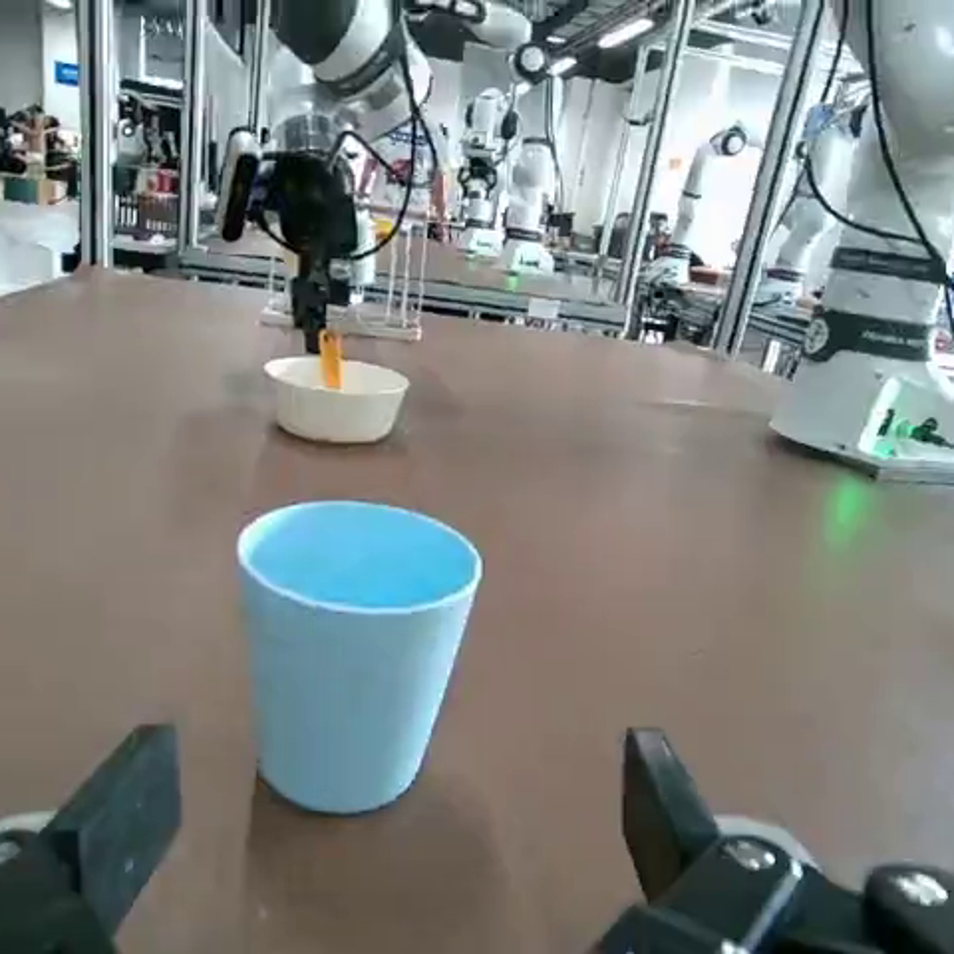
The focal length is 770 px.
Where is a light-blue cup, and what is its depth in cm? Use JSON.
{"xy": [330, 696], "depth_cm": 22.5}
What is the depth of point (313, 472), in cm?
55.0
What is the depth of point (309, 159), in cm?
68.2
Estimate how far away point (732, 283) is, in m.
1.468
